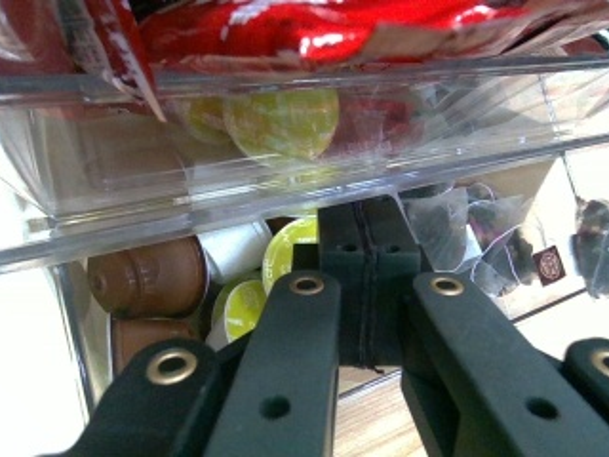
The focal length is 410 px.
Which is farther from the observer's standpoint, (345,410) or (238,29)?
(345,410)

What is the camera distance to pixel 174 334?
0.16 m

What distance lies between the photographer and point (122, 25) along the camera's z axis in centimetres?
4.3

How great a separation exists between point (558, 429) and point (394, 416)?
0.697 ft

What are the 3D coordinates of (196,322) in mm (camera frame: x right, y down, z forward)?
(-47, 41, 183)

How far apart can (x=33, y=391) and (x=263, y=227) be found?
14.7cm

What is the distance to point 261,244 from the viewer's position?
188 millimetres

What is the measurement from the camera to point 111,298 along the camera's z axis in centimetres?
16.4

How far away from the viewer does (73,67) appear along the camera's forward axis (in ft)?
0.18

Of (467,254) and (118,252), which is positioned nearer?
(118,252)

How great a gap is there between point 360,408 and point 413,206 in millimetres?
119

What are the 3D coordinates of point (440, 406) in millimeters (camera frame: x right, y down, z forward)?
(22, 29, 66)

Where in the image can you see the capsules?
[284, 248]

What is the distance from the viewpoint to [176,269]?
0.17m

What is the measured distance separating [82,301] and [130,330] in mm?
20

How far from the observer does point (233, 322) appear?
6.47 inches

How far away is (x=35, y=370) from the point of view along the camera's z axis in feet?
0.72

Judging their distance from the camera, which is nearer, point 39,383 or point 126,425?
point 126,425
